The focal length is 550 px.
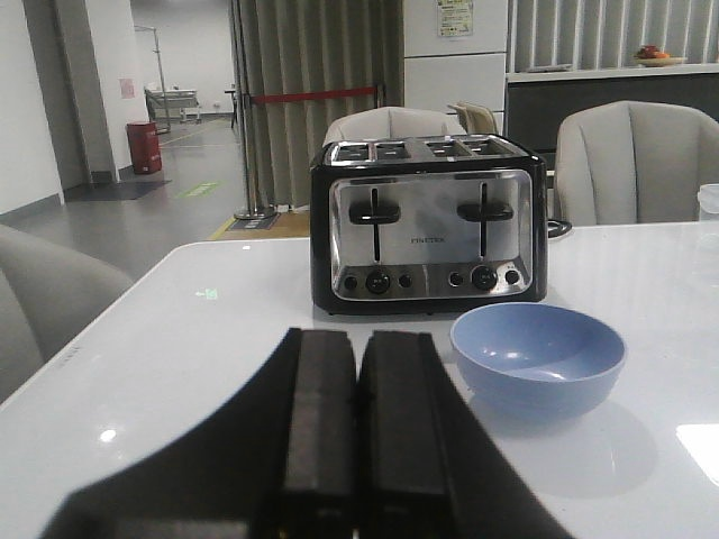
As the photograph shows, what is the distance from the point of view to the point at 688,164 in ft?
4.38

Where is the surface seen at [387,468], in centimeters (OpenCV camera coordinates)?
(0.4, 3.0, 7.5)

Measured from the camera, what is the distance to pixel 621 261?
763 mm

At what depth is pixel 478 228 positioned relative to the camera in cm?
58.7

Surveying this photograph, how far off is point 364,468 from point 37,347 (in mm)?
744

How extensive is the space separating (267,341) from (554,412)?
30.0 cm

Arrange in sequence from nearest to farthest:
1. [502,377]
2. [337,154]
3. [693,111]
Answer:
1. [502,377]
2. [337,154]
3. [693,111]

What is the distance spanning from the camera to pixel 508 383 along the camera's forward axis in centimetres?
39.1

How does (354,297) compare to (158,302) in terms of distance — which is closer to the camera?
(354,297)

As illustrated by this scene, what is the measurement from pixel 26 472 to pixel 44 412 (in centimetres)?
8.3

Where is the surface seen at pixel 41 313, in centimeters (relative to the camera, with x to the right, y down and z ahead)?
(-40.3, 8.7, 70.1)

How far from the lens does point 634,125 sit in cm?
139.0

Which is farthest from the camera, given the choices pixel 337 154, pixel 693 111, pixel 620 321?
pixel 693 111

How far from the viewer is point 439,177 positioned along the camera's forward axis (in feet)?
1.87

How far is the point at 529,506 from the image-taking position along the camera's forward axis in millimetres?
69

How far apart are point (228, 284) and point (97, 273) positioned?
18.0cm

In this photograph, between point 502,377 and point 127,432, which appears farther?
point 127,432

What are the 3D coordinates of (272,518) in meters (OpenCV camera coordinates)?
(-0.011, 0.033, 0.067)

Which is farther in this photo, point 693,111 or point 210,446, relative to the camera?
point 693,111

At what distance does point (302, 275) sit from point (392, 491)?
700 mm

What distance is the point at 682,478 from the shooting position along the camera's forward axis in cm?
36.7

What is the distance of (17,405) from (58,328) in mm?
235

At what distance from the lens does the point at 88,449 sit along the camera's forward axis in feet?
1.40
